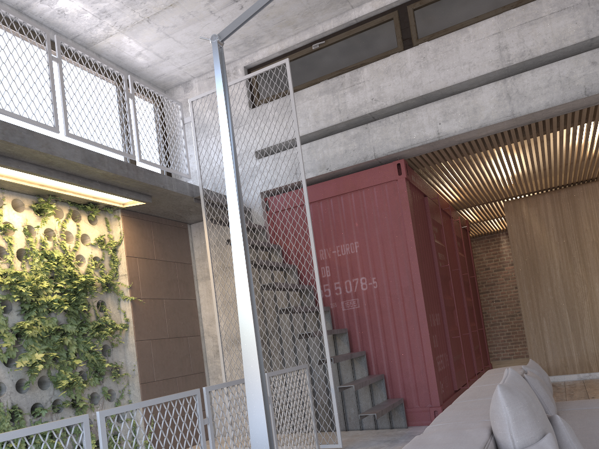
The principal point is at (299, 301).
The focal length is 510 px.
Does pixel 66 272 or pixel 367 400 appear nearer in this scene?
pixel 66 272

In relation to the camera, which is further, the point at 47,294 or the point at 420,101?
the point at 420,101

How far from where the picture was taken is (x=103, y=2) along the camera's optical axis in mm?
5510

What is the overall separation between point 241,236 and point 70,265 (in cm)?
384

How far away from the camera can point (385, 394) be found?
19.5ft

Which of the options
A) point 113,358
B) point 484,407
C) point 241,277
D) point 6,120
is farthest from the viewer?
point 113,358

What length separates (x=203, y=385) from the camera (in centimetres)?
695

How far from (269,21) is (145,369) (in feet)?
14.6

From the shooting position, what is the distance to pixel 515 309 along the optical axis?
12624mm

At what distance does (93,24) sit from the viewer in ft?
19.2

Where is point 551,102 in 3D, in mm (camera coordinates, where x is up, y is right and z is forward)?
(2027, 2555, 5204)

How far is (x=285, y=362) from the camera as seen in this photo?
21.6ft

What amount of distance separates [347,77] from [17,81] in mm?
3654

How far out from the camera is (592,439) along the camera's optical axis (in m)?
2.96

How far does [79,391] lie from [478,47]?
5.59 meters

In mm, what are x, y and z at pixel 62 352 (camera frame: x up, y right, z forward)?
(-519, -2431, 5271)

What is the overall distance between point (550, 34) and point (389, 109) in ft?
5.80

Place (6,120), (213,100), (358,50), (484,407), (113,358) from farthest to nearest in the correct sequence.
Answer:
(213,100) → (358,50) → (113,358) → (6,120) → (484,407)

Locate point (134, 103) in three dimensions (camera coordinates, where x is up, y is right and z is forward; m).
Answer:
(2.07, -1.73, 5.36)

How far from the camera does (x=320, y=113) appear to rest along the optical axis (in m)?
6.37

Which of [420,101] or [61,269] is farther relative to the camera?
[420,101]

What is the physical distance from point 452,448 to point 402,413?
164 inches

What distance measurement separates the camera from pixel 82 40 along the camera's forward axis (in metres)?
6.09
